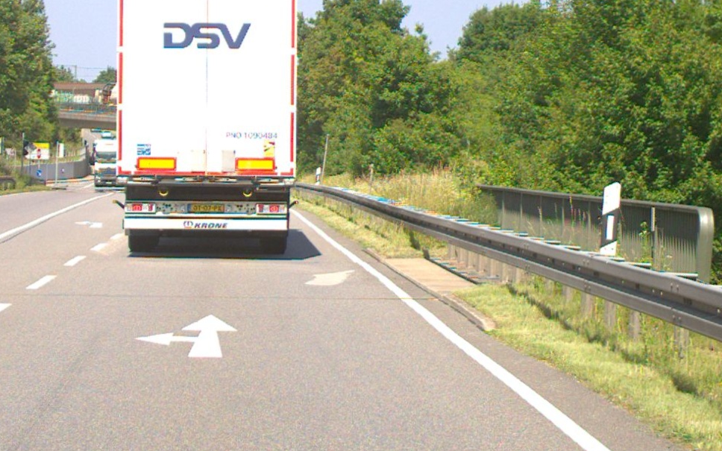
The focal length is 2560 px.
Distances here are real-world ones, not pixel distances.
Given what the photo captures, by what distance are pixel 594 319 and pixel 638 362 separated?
4205mm

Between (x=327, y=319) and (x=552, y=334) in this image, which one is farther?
(x=327, y=319)

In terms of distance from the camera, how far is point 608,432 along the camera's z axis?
14.0 metres

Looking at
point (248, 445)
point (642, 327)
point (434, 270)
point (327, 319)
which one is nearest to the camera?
point (248, 445)

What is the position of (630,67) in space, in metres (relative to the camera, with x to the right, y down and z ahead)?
(4.82, -2.81, 45.87)

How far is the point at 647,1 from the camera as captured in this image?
4661cm

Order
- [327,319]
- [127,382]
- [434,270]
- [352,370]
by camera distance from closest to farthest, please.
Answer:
[127,382]
[352,370]
[327,319]
[434,270]

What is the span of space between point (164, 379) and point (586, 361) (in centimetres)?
332

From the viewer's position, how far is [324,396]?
15678 millimetres

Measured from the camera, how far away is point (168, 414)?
14.5 metres

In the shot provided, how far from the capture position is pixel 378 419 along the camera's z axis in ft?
47.6

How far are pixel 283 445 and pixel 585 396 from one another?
140 inches

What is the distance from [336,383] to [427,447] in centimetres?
369

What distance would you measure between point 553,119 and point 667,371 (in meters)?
40.5

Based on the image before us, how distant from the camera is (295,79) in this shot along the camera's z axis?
35591mm

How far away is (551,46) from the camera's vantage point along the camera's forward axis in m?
56.6

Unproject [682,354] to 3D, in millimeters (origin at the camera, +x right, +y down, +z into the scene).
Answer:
(2277, 908, 18183)

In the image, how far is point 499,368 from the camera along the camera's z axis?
18.0m

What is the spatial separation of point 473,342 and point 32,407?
6428mm

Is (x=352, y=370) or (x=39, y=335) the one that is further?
(x=39, y=335)

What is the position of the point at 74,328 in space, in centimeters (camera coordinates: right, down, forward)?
(-239, 85, 2128)

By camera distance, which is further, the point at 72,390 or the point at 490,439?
the point at 72,390

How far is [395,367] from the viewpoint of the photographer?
59.4ft
